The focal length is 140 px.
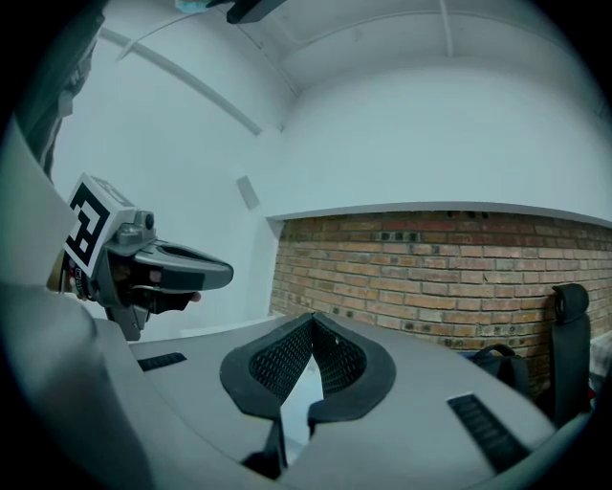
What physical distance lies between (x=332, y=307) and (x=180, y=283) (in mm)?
735

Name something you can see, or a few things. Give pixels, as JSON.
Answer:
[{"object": "dark office chair", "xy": [565, 326]}, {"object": "brick wall", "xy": [450, 268]}, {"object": "bag", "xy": [497, 360]}]

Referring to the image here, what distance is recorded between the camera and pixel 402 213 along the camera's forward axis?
0.65 metres

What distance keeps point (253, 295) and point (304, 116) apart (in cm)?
152.4

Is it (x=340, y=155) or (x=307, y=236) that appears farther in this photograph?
(x=307, y=236)

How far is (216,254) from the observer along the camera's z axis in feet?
2.53

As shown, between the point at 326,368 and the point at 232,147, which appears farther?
the point at 232,147

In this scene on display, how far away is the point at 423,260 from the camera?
0.56 meters

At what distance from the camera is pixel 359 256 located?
72.2 centimetres

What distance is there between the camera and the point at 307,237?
92.3 centimetres

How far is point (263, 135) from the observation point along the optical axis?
962 mm

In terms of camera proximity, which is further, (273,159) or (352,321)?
(273,159)

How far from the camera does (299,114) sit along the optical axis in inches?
43.25

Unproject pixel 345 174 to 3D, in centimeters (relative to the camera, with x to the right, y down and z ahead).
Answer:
(17.6, -35.7, 69.8)

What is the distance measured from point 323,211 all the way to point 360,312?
0.55 metres

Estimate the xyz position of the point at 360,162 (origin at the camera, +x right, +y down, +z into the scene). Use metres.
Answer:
(0.249, -0.420, 0.668)

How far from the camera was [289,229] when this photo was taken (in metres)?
1.03

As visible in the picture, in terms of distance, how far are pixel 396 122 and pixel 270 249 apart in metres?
1.13
